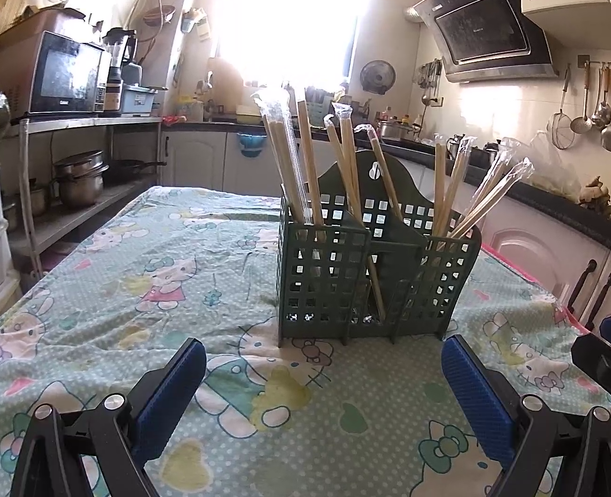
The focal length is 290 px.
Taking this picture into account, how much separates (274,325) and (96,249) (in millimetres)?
288

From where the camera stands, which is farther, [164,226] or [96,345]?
[164,226]

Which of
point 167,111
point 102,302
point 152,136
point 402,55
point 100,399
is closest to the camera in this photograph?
point 100,399

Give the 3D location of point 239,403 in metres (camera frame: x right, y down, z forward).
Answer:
(-0.046, 0.104, 0.173)

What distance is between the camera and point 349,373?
0.696 ft

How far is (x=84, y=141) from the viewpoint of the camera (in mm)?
1210

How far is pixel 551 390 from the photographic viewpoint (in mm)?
185

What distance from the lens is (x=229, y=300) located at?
0.284m

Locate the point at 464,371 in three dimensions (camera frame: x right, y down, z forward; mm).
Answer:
(56, 43, 84)

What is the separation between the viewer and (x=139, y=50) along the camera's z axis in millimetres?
1400

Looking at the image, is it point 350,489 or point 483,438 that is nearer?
point 483,438

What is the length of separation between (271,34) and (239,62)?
358 mm

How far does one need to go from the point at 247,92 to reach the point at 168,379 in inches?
93.16

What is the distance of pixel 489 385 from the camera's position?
69 mm

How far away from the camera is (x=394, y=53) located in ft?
6.481

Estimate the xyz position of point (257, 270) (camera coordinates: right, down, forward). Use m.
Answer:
(-0.058, 0.026, 0.349)

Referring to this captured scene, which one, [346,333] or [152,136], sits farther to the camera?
[152,136]

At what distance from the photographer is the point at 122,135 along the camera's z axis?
58.47 inches

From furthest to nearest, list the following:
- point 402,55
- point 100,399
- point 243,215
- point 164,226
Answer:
point 402,55, point 243,215, point 164,226, point 100,399

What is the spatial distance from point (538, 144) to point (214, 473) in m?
0.916

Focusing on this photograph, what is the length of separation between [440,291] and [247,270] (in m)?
0.219

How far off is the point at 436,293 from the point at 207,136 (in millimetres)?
1700

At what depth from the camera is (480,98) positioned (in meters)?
1.318
